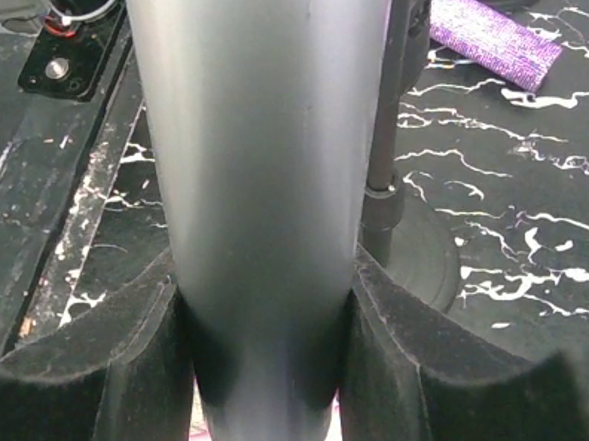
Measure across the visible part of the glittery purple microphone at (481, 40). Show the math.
Real span ≈ 3.7 cm
Opposite edges: (472, 59), (497, 12)
Apparent span = √((497 − 472)² + (59 − 12)²) = 53 px
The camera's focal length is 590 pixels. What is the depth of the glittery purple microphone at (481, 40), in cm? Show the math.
Distance = focal length × real span / apparent span = 590 × 3.7 / 53 = 41.2 cm
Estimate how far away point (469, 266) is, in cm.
38.5
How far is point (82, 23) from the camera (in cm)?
50.8
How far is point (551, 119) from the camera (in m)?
0.418
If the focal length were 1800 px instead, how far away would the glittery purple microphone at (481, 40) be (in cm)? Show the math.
Distance = focal length × real span / apparent span = 1800 × 3.7 / 53 = 125.7 cm
